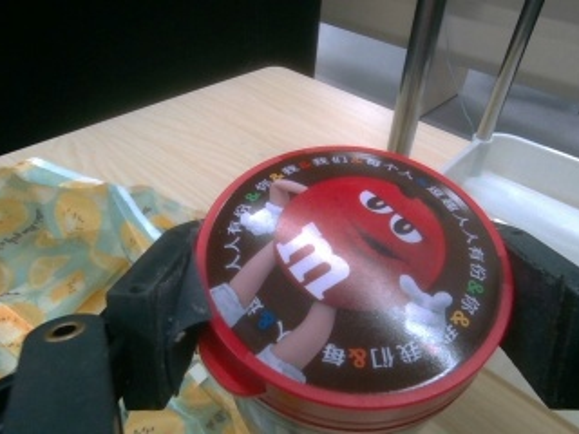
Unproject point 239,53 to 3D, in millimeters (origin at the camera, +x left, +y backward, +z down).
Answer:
(167, -1334, -554)

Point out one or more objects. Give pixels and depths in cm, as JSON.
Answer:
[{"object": "red cartoon lid", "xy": [355, 279], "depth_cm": 7.8}]

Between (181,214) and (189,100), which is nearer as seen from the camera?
(181,214)

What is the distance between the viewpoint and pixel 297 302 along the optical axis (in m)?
0.07

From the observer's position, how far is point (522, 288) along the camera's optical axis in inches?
3.10

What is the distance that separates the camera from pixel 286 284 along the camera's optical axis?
77 millimetres

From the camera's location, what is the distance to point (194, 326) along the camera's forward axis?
0.07 metres

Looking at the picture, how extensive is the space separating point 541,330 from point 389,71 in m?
2.45

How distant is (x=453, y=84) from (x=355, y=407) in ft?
7.07

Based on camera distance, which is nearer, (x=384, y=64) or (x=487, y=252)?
(x=487, y=252)

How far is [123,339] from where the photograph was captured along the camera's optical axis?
6.7 centimetres

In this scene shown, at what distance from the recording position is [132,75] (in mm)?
1037

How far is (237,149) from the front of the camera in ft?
1.47

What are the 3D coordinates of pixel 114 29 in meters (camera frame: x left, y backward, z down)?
(0.414, -0.946, -0.445)

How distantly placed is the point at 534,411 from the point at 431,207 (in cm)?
21.8

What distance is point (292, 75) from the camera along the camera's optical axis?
2.029ft

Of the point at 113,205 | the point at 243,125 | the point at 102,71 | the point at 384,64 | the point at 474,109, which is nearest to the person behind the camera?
the point at 113,205
